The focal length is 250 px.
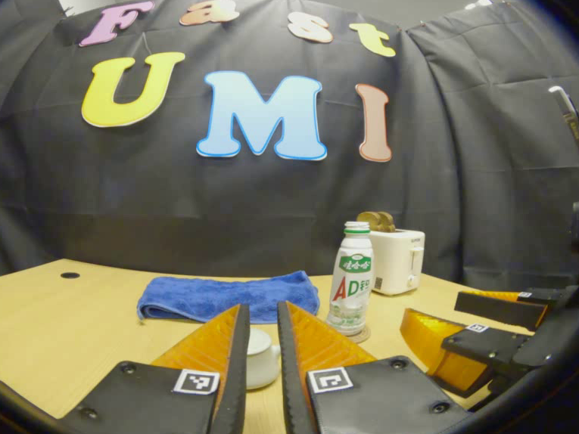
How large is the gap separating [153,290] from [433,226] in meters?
0.87

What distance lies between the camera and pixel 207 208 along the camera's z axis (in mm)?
641

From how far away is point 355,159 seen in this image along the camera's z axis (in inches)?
29.12

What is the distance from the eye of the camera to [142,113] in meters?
0.55

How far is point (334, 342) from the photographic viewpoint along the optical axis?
0.316 feet

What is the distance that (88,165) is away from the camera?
0.52 metres

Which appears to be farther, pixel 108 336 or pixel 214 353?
pixel 108 336

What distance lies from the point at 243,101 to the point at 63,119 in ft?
1.98

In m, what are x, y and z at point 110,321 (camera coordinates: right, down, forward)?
(-0.285, 0.207, 0.287)

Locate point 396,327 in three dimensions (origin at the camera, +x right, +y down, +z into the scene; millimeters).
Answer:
(190, 217, 353)

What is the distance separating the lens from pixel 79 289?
370 mm

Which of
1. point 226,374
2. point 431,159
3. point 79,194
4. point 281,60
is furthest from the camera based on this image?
point 431,159

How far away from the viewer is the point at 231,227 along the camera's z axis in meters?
0.66

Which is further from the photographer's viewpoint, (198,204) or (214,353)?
(198,204)

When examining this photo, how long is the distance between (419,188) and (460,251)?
31.1cm

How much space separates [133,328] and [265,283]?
30.8 centimetres

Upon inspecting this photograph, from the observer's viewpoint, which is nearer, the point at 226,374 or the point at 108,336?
the point at 226,374

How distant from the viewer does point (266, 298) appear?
44.5 cm

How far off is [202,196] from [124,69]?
0.57 metres

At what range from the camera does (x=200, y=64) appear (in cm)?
60.5

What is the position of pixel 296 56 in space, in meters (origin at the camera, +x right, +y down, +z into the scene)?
(0.042, -0.624, 0.671)

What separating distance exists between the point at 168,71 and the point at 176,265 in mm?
683

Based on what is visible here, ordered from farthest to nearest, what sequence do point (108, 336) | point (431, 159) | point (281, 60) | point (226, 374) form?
point (431, 159) > point (281, 60) > point (108, 336) > point (226, 374)
